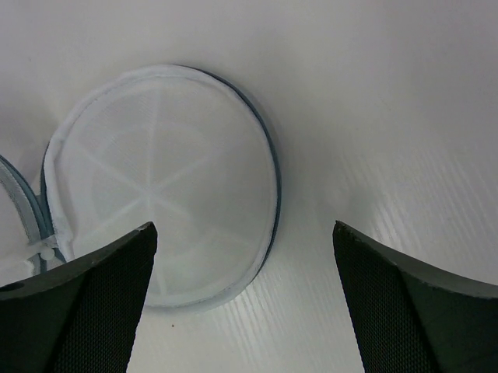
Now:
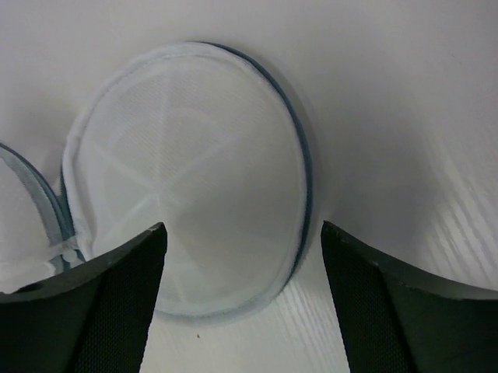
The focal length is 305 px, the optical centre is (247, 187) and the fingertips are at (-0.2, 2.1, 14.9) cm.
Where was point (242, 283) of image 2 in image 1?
[218, 275]
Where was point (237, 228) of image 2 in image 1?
[217, 228]
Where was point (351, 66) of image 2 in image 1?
[313, 102]
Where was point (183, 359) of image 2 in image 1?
[157, 348]
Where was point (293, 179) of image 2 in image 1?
[267, 187]
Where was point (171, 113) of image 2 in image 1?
[161, 126]
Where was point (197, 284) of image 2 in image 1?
[177, 277]
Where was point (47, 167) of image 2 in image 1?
[23, 166]
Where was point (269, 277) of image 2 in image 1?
[242, 269]
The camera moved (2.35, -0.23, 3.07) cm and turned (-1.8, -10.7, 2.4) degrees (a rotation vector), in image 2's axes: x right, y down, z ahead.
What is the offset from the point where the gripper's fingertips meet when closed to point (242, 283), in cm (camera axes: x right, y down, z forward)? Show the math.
In image 1: (218, 275)
Lens distortion: small
With the camera's turn undone = (218, 275) rotated by (1.8, 10.7, -2.4) degrees = (279, 265)
Disparity in x = 279 − 242 = 37 px
Pixels from centre = 279 − 247 = 32 px
Depth = (focal length × move right − pixels from centre × move ahead) ÷ disparity = (305 × 2.35 − 32 × 3.07) ÷ 37 = (716.75 − 98.24) ÷ 37 = 618.51 ÷ 37 = 16.7 cm
Right of the camera = (x − centre x) × depth ÷ focal length = (242 − 247) × 16.7 ÷ 305 = -0.3 cm
Down from the camera = (y − centre y) × depth ÷ focal length = (283 − 187) × 16.7 ÷ 305 = 5.3 cm
From the fingertips = (right, down, depth) − fingertips = (-0.3, 5.3, 16.7) − (-0.2, 2.1, 14.9) = (-0.1, 3.2, 1.8) cm
Between the fingers? no
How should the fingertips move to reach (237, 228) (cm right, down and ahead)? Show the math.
In image 1: (217, 228)
Lens distortion: small
With the camera's turn undone = (217, 228) rotated by (1.8, 10.7, -2.4) degrees = (276, 218)
Disparity in x = 276 − 237 = 39 px
Pixels from centre = 276 − 247 = 29 px
Depth = (focal length × move right − pixels from centre × move ahead) ÷ disparity = (305 × 2.35 − 29 × 3.07) ÷ 39 = (716.75 − 89.03) ÷ 39 = 627.72 ÷ 39 = 16.1 cm
Right of the camera = (x − centre x) × depth ÷ focal length = (237 − 247) × 16.1 ÷ 305 = -0.5 cm
Down from the camera = (y − centre y) × depth ÷ focal length = (228 − 187) × 16.1 ÷ 305 = 2.2 cm
From the fingertips = (right, down, depth) − fingertips = (-0.5, 2.2, 16.1) − (-0.2, 2.1, 14.9) = (-0.3, 0.1, 1.2) cm
Between the fingers? maybe
